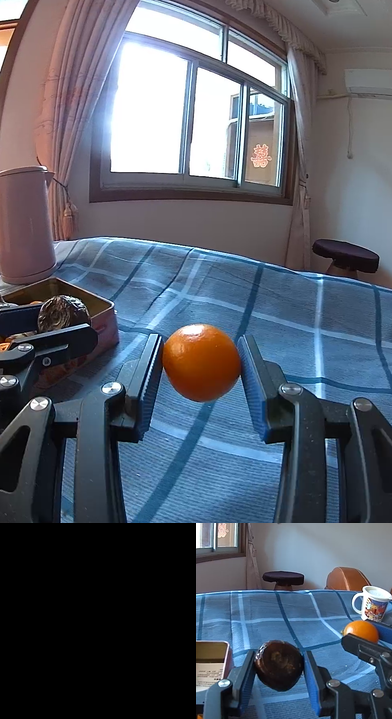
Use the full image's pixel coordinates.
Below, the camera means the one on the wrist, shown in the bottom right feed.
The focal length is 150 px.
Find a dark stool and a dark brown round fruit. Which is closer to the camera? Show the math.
Dark stool: pixel (283, 579), depth ≈ 201.6 cm
Dark brown round fruit: pixel (279, 665), depth ≈ 10.3 cm
Depths: 10.3 < 201.6
Closer to the camera: dark brown round fruit
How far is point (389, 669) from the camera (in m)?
0.08
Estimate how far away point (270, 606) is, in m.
0.39
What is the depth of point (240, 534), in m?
2.00
